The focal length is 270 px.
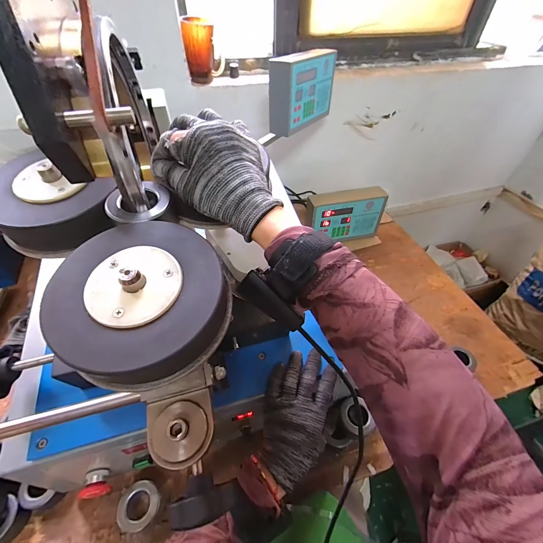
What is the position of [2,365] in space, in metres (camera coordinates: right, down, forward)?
(-0.327, 0.114, 0.328)

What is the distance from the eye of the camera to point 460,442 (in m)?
0.16

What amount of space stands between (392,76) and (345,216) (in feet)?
1.44

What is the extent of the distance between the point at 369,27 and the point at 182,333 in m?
1.02

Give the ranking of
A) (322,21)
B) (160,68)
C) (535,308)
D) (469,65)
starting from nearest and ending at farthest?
(160,68), (322,21), (469,65), (535,308)

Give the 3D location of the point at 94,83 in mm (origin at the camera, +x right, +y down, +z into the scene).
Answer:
(-133, -141, 203)

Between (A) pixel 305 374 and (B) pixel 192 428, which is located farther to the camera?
(A) pixel 305 374

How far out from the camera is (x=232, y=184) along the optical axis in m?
0.23

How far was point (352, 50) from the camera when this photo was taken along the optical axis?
80.6 cm

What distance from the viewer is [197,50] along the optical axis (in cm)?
64.3

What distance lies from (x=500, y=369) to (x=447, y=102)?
83.1 centimetres

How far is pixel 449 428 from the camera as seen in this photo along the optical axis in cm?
16.2

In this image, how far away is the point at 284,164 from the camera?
90.0 centimetres

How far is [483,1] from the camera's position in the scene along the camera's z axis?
808 millimetres

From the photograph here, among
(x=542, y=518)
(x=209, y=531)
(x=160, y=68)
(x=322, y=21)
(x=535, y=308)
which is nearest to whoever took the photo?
(x=542, y=518)

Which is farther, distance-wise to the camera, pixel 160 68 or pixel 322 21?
pixel 322 21

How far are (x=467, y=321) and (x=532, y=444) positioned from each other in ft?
2.05

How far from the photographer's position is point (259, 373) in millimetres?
401

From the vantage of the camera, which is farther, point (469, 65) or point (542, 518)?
point (469, 65)

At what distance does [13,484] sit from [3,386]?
0.23m

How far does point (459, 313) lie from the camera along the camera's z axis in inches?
27.06

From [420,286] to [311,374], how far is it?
51.6cm

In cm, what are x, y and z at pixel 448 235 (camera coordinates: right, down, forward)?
(94.8, -19.5, 144.3)
